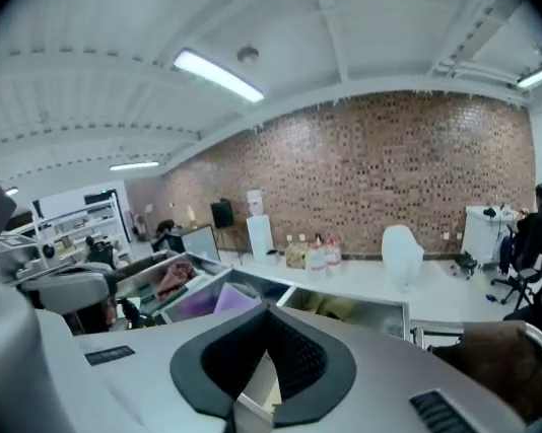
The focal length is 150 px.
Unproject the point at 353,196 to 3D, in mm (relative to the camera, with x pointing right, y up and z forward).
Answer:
(1555, 402, 2723)

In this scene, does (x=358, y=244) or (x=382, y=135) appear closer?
(x=382, y=135)

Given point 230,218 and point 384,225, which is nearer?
point 384,225

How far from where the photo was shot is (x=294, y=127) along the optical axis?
115.35 inches

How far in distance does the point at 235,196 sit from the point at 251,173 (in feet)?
2.515

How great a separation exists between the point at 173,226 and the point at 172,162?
335.5cm

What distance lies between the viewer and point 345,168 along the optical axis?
2.683 metres

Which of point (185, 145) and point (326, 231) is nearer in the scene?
point (326, 231)

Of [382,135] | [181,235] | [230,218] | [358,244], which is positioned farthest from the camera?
[230,218]

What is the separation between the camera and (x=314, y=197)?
3.084 metres

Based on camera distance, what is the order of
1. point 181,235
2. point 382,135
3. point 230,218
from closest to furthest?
point 181,235, point 382,135, point 230,218

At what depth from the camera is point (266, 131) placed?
10.561ft

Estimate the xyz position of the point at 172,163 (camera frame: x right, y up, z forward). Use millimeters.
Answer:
(-3698, 2074, 5095)

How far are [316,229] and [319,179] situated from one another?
3.375 ft

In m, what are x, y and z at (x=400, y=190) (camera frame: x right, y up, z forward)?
(2.310, 0.519, 2.317)

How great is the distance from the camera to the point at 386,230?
244.8cm

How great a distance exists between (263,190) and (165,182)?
4709 millimetres

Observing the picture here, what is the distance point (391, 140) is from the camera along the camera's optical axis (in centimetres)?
220.6

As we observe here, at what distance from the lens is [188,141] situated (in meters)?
4.015

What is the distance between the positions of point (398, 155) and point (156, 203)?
8.820 meters

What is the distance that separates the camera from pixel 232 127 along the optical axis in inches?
139.58

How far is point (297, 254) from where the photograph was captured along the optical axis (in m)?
2.847

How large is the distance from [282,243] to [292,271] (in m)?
0.861
